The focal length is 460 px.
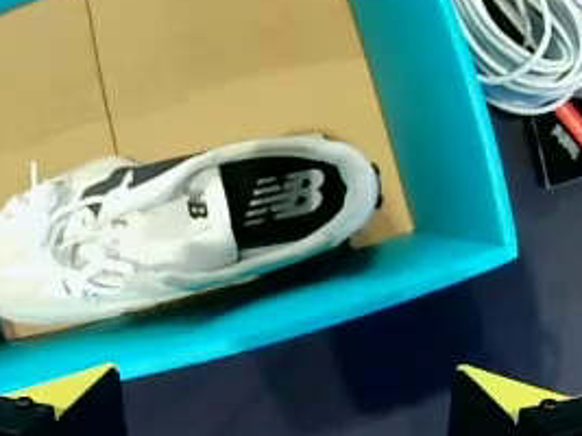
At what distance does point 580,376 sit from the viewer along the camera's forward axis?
0.391 m

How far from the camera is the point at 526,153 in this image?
0.376 m

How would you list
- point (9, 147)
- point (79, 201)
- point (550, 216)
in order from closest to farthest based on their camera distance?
point (79, 201) < point (9, 147) < point (550, 216)

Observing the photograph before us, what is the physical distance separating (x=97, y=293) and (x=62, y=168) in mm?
130

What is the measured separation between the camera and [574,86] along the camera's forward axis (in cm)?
28.1

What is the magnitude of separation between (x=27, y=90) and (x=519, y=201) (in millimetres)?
434

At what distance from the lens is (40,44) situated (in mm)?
321

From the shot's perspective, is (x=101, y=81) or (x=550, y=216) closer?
(x=101, y=81)

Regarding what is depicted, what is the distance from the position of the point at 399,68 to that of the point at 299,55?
8.8 centimetres

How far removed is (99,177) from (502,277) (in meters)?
0.336

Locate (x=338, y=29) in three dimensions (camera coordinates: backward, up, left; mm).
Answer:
(-351, 153, -39)

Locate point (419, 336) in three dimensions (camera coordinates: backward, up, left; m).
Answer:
(-0.368, -0.101, -0.108)

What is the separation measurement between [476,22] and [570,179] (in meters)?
0.175

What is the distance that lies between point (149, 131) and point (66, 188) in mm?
88

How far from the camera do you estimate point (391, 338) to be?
14.37 inches

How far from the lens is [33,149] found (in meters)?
0.325

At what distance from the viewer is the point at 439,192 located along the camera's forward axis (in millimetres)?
296

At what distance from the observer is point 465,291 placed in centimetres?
37.1

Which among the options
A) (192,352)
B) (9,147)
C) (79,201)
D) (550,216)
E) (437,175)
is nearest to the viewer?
(192,352)

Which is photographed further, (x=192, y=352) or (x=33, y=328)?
(x=33, y=328)

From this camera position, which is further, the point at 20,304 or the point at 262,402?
the point at 262,402

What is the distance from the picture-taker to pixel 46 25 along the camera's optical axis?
1.052ft

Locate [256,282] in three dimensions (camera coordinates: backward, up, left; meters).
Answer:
(-0.335, -0.047, 0.026)
